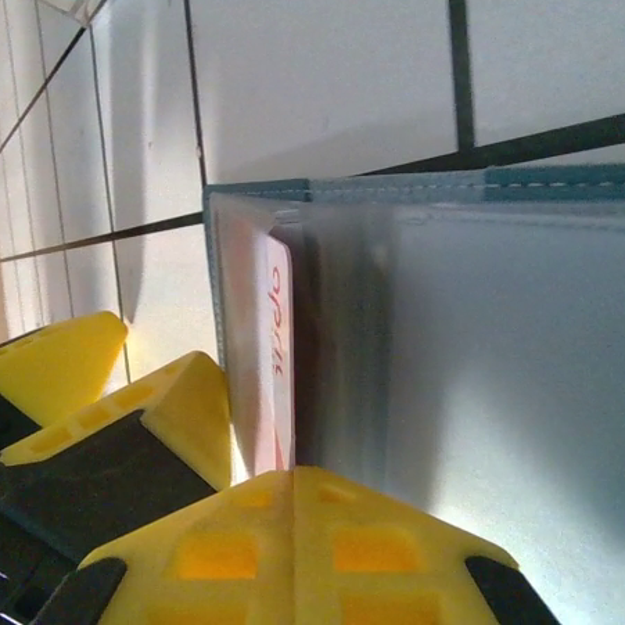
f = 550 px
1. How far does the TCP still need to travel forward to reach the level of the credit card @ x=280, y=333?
3.3 cm.
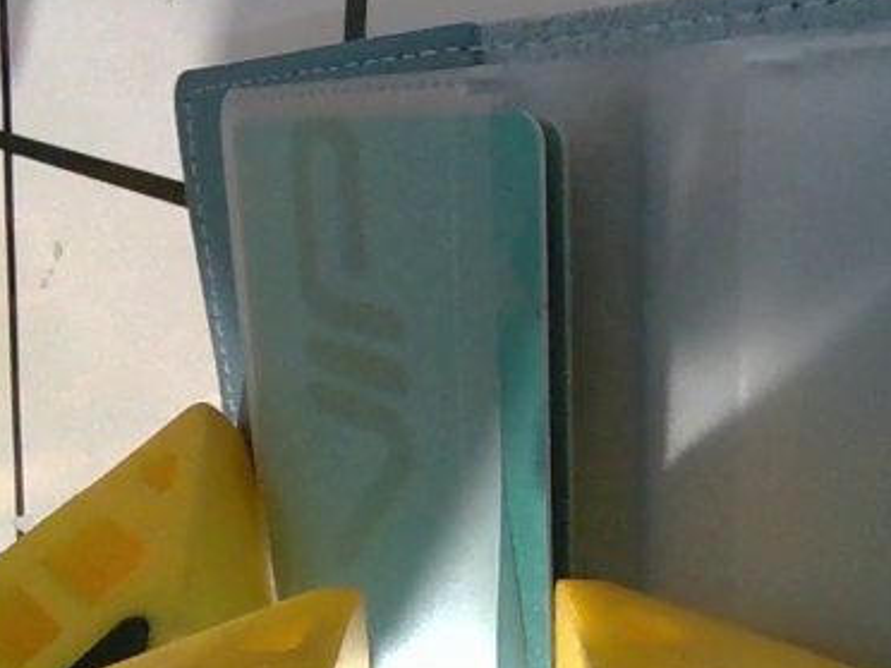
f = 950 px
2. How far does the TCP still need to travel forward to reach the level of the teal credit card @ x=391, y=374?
2.2 cm.
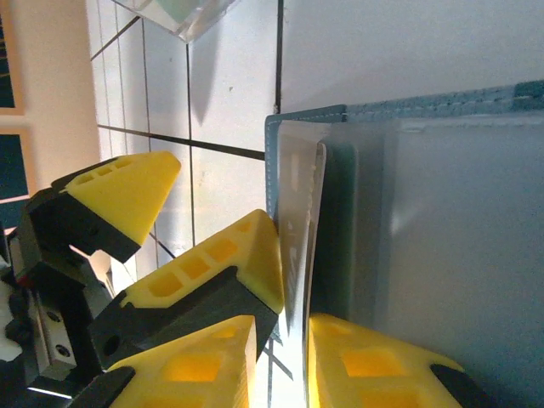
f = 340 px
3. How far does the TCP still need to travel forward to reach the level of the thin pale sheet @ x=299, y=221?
3.0 cm.
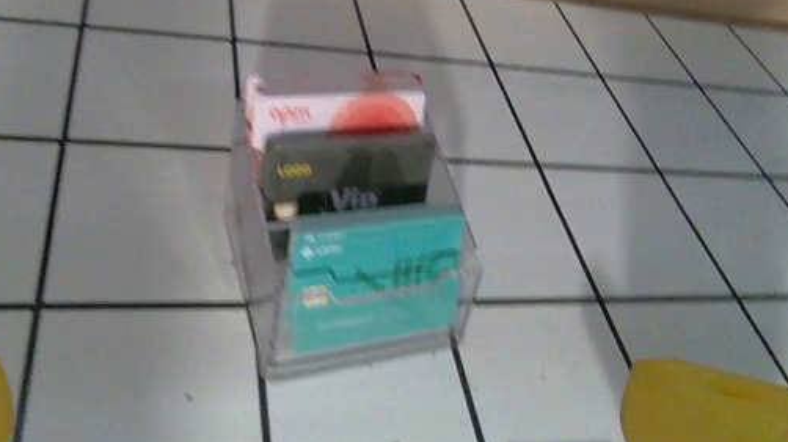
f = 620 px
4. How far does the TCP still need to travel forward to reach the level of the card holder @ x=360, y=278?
16.2 cm.
